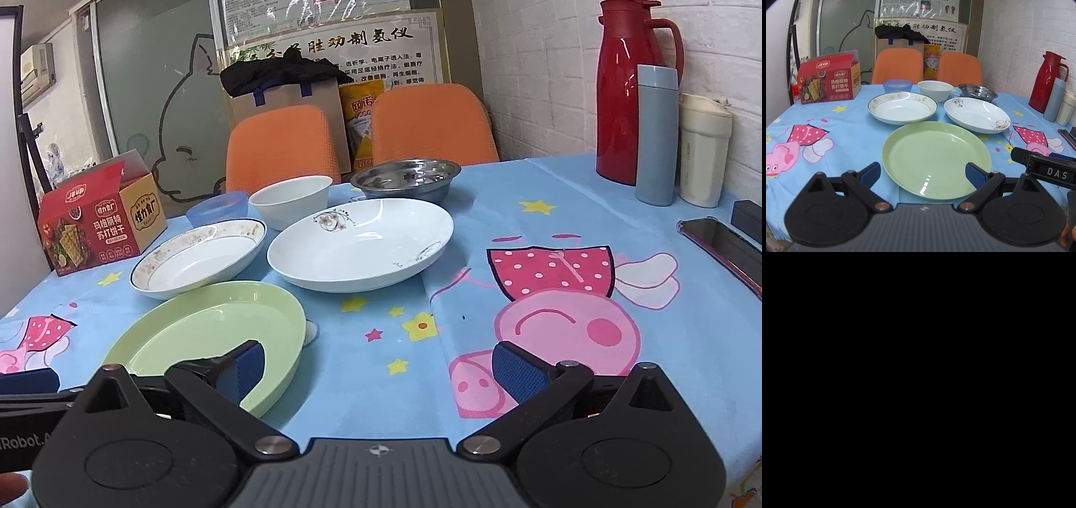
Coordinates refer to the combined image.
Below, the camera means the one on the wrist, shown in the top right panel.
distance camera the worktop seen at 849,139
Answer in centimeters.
about 25.2 centimeters
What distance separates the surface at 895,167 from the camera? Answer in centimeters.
about 21.1 centimeters
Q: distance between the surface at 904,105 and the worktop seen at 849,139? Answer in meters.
about 0.185 meters
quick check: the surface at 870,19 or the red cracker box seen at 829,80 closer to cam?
the red cracker box seen at 829,80
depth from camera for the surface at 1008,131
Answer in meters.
about 0.329 meters
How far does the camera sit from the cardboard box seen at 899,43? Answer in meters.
about 1.059 meters
